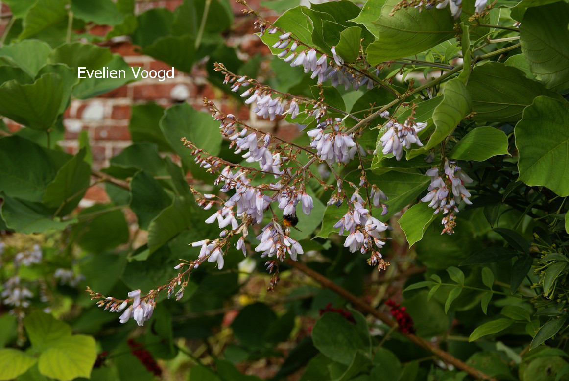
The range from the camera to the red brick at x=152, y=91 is 396cm.
